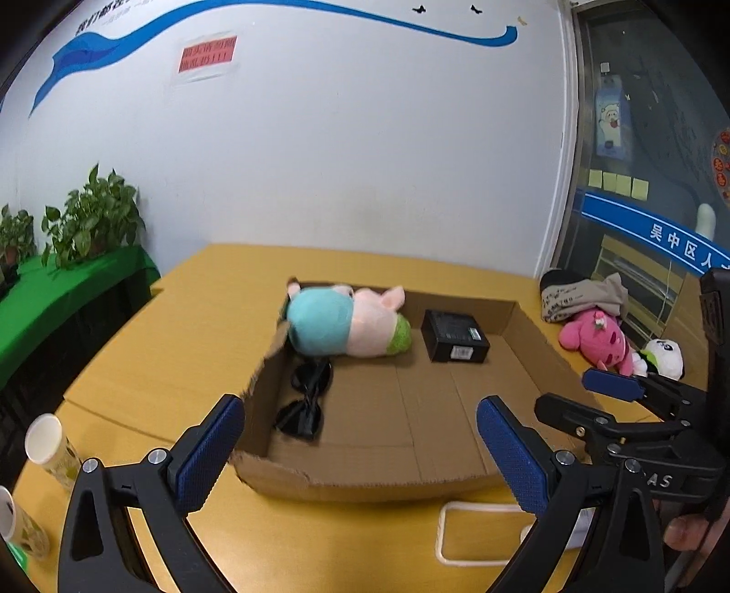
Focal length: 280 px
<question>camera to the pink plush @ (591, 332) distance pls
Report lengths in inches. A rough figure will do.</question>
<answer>About 20in.</answer>
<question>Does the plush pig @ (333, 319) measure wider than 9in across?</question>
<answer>No.</answer>
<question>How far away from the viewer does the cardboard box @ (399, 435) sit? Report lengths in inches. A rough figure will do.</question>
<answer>About 13in.</answer>
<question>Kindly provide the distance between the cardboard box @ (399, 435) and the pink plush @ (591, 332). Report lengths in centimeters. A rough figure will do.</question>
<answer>About 54cm.</answer>
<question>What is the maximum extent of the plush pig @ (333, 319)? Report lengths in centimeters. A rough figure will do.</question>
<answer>About 18cm.</answer>
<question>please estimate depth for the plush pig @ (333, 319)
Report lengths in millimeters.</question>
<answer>About 388mm.</answer>
